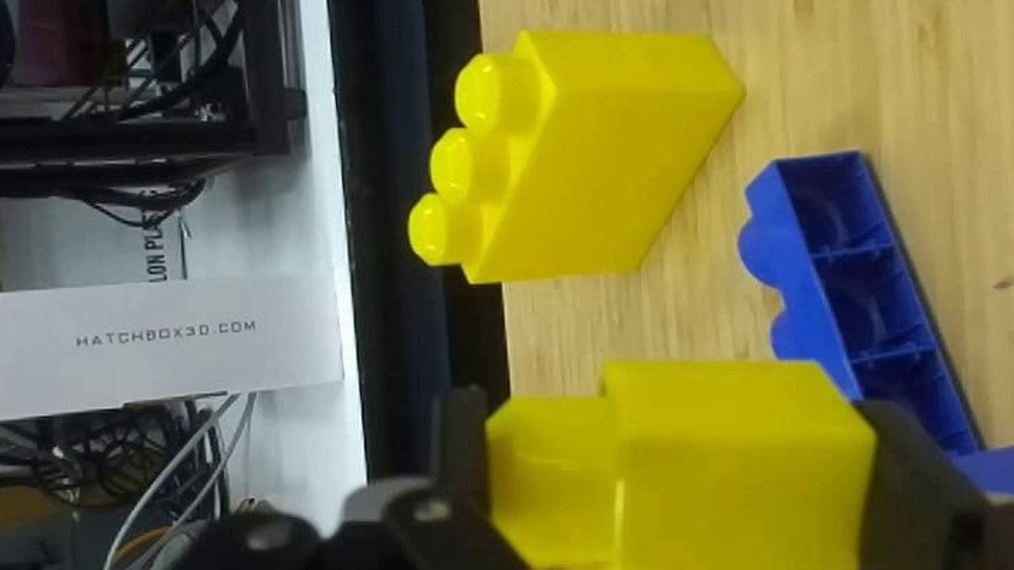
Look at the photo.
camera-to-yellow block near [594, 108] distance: 352 millimetres
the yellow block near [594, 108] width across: 103 millimetres
